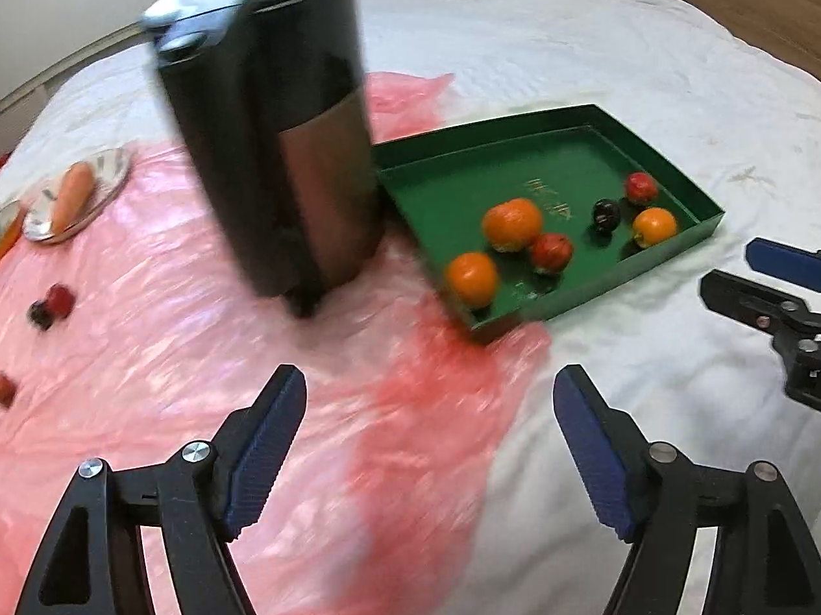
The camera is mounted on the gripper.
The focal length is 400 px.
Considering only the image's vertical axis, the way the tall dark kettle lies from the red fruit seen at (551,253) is up.
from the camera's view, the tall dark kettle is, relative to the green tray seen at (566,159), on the left.
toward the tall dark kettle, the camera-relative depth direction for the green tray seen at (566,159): closer
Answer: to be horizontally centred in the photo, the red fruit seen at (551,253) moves left.
